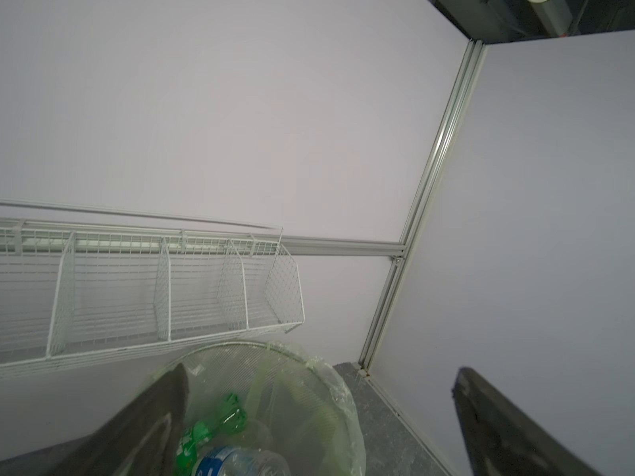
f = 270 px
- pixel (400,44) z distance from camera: 58 cm
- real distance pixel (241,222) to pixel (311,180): 17 cm
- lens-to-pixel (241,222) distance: 53 cm
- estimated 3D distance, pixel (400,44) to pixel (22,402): 94 cm
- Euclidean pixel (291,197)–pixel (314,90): 20 cm
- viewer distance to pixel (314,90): 51 cm
